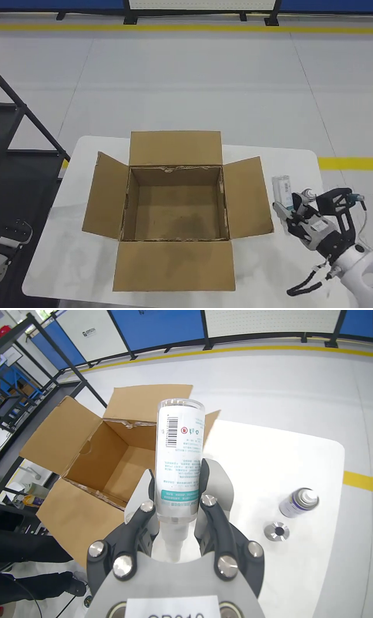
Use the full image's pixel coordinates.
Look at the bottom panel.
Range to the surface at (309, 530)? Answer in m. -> Looks like 0.309 meters.
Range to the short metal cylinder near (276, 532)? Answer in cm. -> The short metal cylinder near (276, 532) sits about 29.1 centimeters away.
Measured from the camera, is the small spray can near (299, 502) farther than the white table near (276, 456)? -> No
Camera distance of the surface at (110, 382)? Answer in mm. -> I'd estimate 2267 millimeters.
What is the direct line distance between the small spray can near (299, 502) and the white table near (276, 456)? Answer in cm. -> 18.3 centimeters or so.
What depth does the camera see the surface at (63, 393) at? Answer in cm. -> Roughly 78.0 centimeters from the viewpoint.
